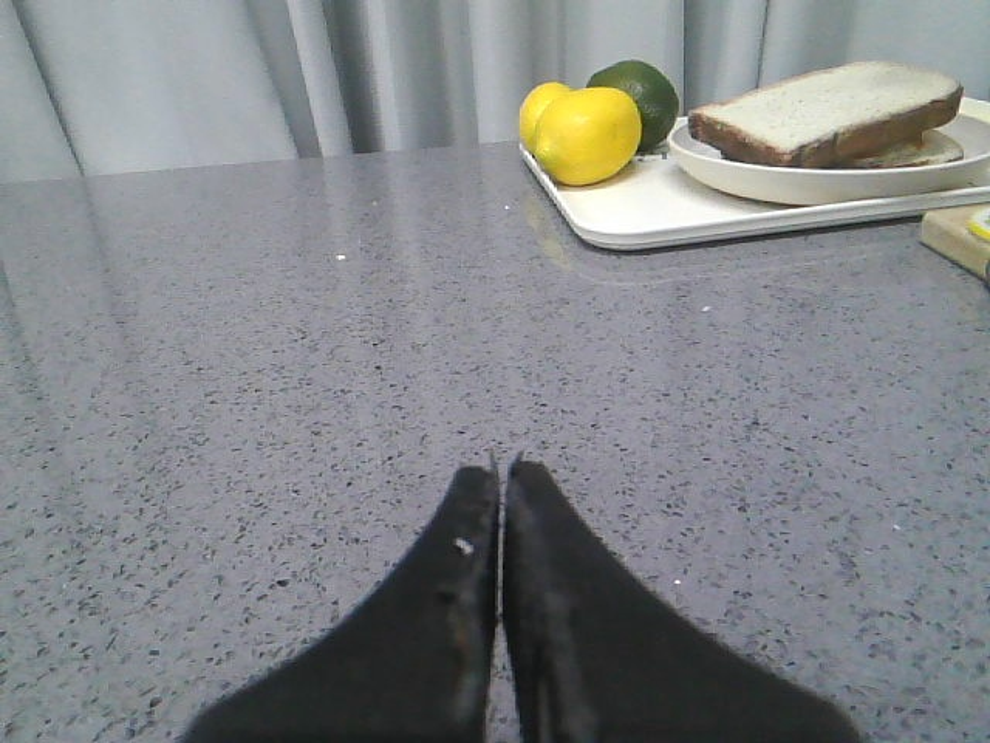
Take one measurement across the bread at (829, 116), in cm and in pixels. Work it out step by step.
Physical size ≈ 14.5 cm
Edges: (718, 148), (956, 80)
Size in the image = sqrt((956 - 718)^2 + (148 - 80)^2) = 248 px
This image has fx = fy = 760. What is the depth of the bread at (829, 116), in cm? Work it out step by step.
Depth = focal length * physical size / size in the image = 760 * 14.5 / 248 = 44.4 cm
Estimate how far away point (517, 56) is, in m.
0.665
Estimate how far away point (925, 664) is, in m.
0.169
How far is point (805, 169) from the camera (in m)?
0.417
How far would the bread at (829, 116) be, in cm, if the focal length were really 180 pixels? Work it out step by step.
Depth = focal length * physical size / size in the image = 180 * 14.5 / 248 = 10.5 cm
